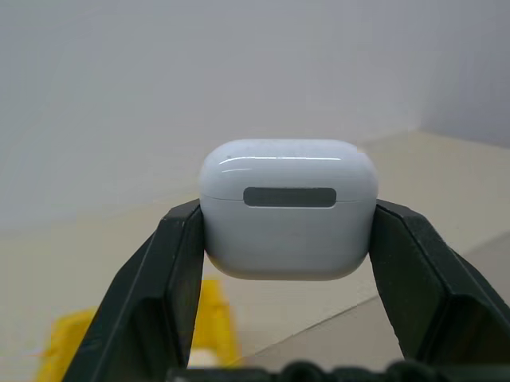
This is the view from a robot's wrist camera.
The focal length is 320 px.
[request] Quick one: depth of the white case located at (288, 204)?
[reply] approximately 8.5 cm
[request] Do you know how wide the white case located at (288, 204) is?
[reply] approximately 4.8 cm
